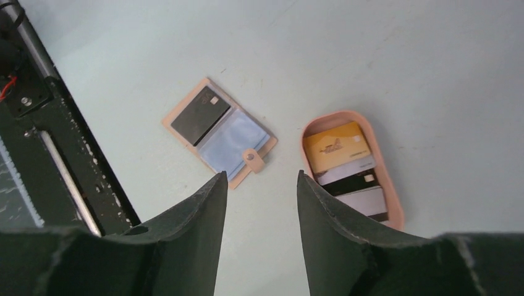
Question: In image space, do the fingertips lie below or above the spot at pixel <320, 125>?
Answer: Below.

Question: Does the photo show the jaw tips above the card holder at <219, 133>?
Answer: No.

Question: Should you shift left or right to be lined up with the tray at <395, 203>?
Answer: Right.

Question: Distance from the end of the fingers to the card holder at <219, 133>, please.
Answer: 275 millimetres.

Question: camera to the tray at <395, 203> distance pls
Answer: 356 millimetres.

